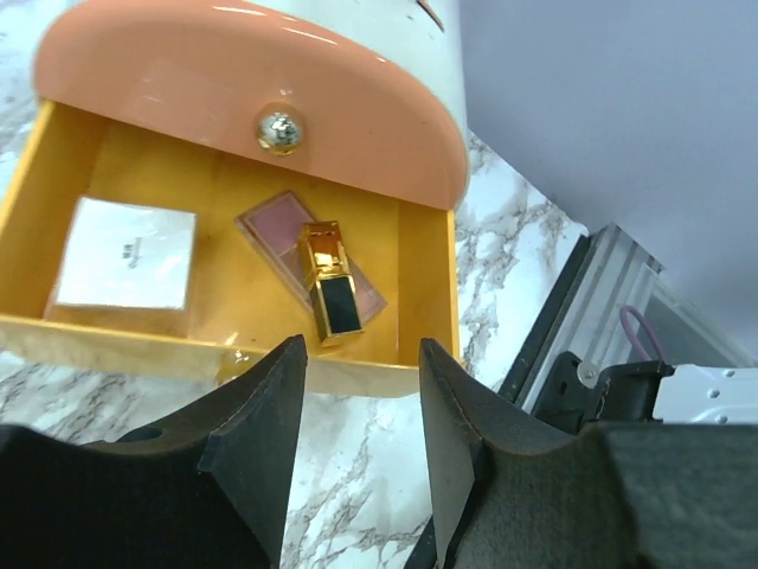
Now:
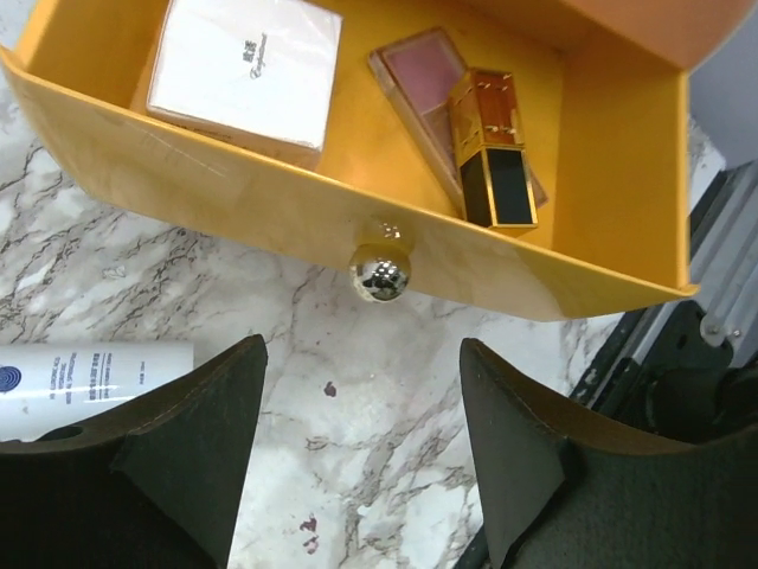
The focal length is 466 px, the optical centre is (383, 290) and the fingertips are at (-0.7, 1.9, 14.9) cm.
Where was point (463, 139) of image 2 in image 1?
[308, 272]
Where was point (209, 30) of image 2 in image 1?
[98, 242]
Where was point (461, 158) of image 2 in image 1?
[309, 286]
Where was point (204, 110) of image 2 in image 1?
[96, 298]
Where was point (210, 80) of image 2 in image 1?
[99, 276]
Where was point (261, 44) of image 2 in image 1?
[136, 244]
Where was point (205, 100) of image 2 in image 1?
[97, 289]
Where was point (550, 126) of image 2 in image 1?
[390, 245]
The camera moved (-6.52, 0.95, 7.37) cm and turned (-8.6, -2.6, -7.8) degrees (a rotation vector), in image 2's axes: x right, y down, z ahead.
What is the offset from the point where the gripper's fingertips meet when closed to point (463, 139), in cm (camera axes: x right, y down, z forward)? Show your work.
In image 1: (308, 272)
Lens distortion: small
Corrected for the turn = (308, 272) rotated by (8.6, 2.6, 7.8) degrees = (336, 193)
Parallax in x = 336 − 463 = -127 px
Pixels from centre = 336 − 383 = -47 px
Depth = (focal length × move right − pixels from centre × move ahead) / parallax = (466 × (-6.52) − (-47) × 7.37) / (-127) = (-3038.32 − (-346.39)) / (-127) = -2691.93 / (-127) = 21.2 cm
Right of the camera = (x − centre x) × depth / focal length = (463 − 383) × 21.2 / 466 = 3.6 cm
Down from the camera = (y − centre y) × depth / focal length = (139 − 290) × 21.2 / 466 = -6.9 cm
Offset = (right, down, depth) − fingertips = (3.6, -6.9, 21.2) − (-0.7, 1.9, 14.9) = (4.3, -8.8, 6.3) cm
Between the fingers? no
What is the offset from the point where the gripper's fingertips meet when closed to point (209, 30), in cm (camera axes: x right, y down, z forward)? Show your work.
In image 1: (98, 242)
Lens distortion: small
Corrected for the turn = (98, 242) rotated by (8.6, 2.6, 7.8) degrees = (131, 134)
Parallax in y = 134 − 30 = 104 px
Pixels from centre = 134 − 290 = -156 px
Depth = (focal length × move down − pixels from centre × move ahead) / parallax = (466 × 0.95 − (-156) × 7.37) / 104 = (442.7 − (-1149.72)) / 104 = 1592.42 / 104 = 15.3 cm
Right of the camera = (x − centre x) × depth / focal length = (209 − 383) × 15.3 / 466 = -5.7 cm
Down from the camera = (y − centre y) × depth / focal length = (30 − 290) × 15.3 / 466 = -8.5 cm
Offset = (right, down, depth) − fingertips = (-5.7, -8.5, 15.3) − (-0.7, 1.9, 14.9) = (-5.0, -10.4, 0.4) cm
Between the fingers? no
